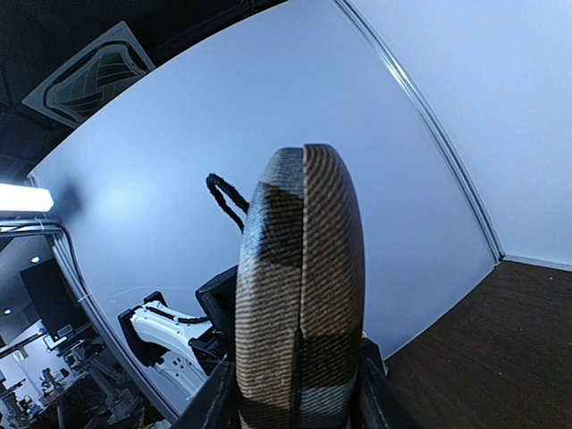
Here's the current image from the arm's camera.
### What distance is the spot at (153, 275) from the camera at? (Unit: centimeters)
66.5 cm

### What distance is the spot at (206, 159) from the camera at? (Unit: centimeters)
68.2 cm

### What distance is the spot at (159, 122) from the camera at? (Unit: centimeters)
67.1 cm

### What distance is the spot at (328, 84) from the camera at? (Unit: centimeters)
71.6 cm

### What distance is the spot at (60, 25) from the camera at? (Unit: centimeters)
123.9 cm

